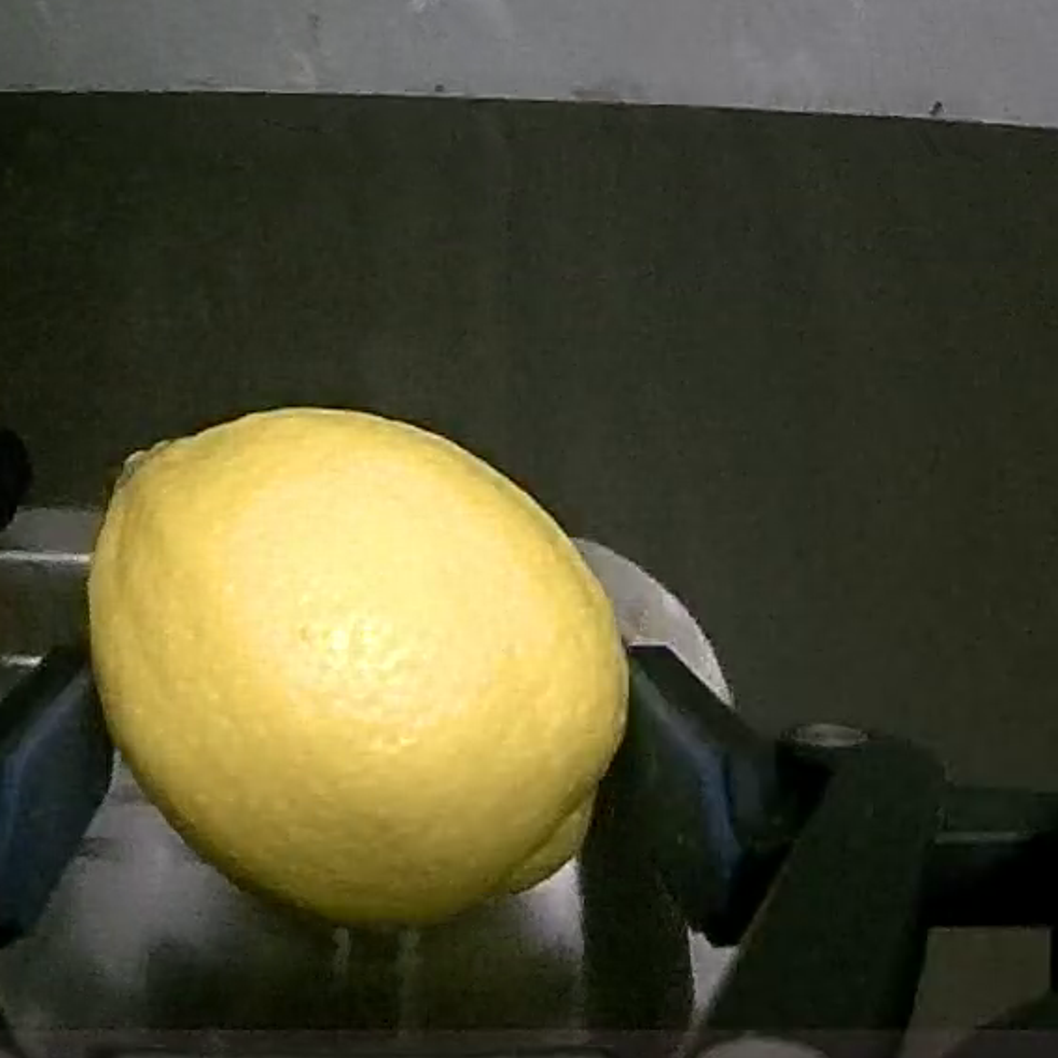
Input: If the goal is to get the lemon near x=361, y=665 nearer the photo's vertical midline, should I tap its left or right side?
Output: left
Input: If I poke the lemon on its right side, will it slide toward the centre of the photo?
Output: no
